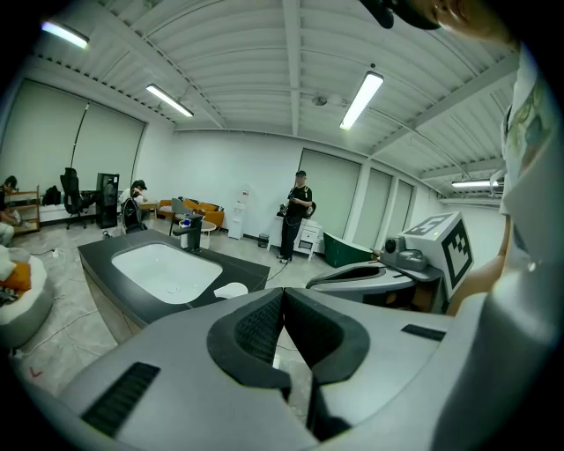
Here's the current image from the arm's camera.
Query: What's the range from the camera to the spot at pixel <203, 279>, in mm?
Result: 532 millimeters or so.
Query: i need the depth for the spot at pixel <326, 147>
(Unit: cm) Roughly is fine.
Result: Roughly 311 centimeters.
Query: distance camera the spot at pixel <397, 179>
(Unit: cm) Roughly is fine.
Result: The spot at pixel <397, 179> sits about 302 centimeters away.
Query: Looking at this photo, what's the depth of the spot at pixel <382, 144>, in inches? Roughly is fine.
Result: About 90 inches from the camera.
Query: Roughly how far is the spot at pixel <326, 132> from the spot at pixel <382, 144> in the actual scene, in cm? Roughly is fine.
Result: It's about 135 centimeters.
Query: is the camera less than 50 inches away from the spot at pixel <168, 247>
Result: yes
